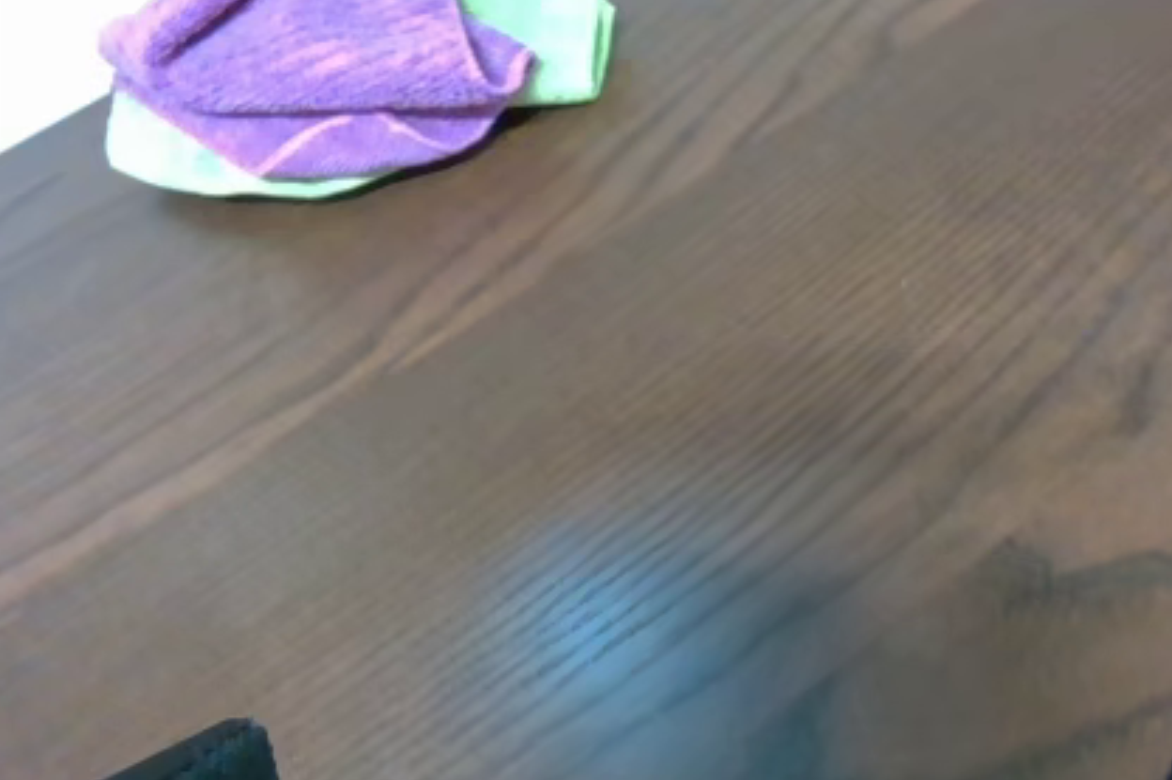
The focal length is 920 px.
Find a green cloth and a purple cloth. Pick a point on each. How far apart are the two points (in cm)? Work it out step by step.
Green cloth: at (567, 38), depth ~ 37.7 cm
Purple cloth: at (331, 71), depth ~ 34.4 cm
Offset in the image plane ~ 8.9 cm
Depth offset = 37.7 - 34.4 = 3.3 cm
Total distance = sqrt(offset in the image plane**2 + depth offset**2) = sqrt(8.9**2 + 3.3**2) = 9.5 cm
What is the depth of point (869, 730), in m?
0.206
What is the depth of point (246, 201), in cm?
40.4
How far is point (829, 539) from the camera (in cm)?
23.6
